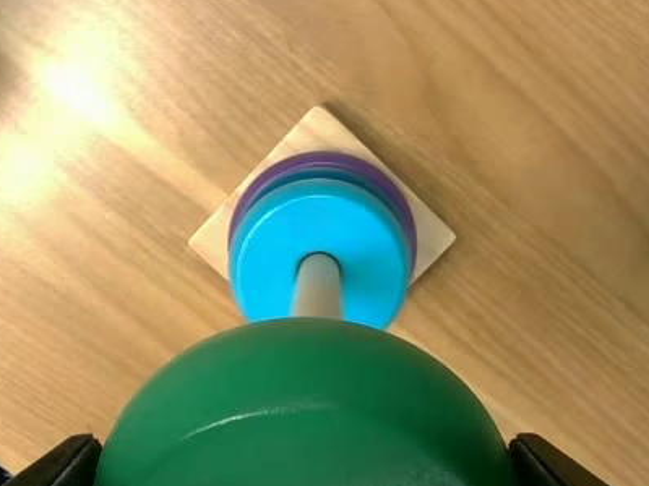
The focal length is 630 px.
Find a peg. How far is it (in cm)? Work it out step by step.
Pixel: (317, 289)
Opposite edges: (296, 285), (341, 285)
Span in the image = 341 - 296 = 45 px
True span: about 1.3 cm
Distance from the camera = focal length * true span / span in the image = 630 * 1.3 / 45 = 18.2 cm
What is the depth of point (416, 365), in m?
0.083
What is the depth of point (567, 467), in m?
0.079
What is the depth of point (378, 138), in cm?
28.3
